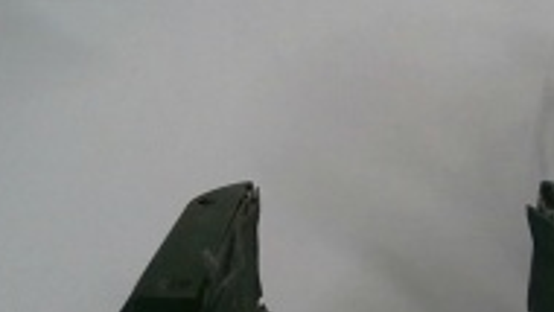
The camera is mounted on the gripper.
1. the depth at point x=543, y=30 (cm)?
Approx. 17.0cm
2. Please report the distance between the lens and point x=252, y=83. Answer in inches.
Approx. 6.8in
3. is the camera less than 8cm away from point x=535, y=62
Nope
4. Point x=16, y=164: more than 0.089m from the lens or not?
Yep
